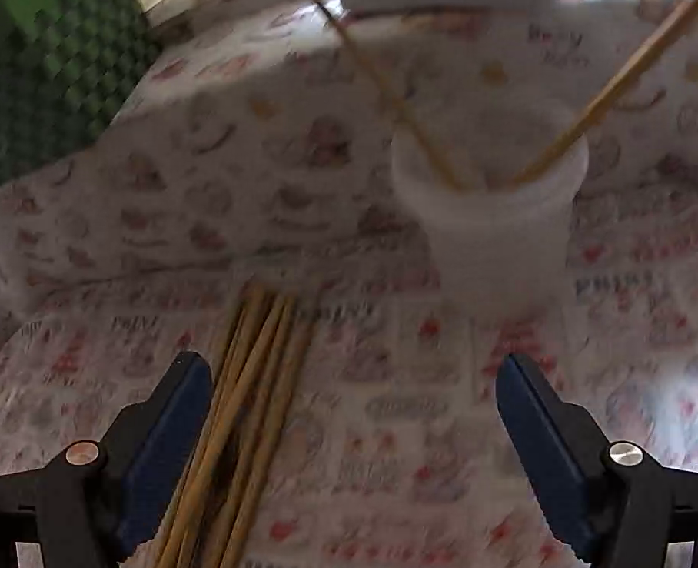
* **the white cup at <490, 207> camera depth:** 7.3 inches
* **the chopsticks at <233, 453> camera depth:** 10.1 inches
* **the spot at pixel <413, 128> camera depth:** 9.0 inches
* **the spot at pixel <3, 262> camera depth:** 15.1 inches
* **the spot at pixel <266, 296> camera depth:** 12.9 inches
